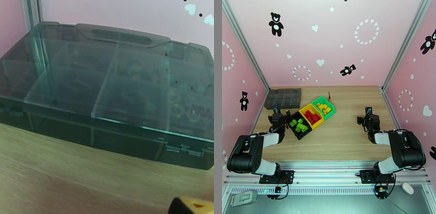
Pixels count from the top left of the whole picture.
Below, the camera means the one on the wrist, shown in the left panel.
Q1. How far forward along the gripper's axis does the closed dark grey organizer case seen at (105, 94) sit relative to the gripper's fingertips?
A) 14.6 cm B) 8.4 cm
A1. A) 14.6 cm

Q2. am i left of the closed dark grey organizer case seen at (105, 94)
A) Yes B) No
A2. A) Yes

